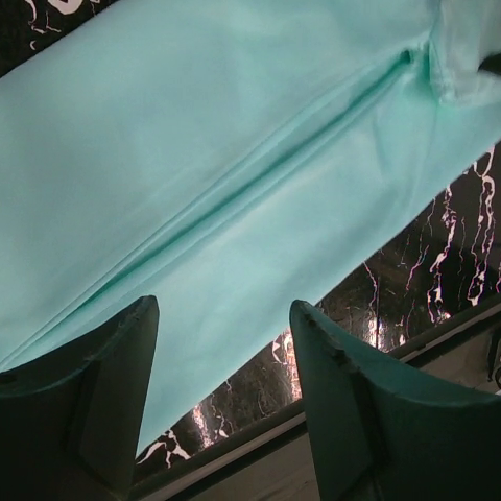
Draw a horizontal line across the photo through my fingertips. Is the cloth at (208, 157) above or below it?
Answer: above
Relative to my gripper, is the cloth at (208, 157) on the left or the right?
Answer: left
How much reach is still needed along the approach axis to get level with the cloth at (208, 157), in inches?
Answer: 4.5 in
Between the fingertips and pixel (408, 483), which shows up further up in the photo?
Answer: the fingertips
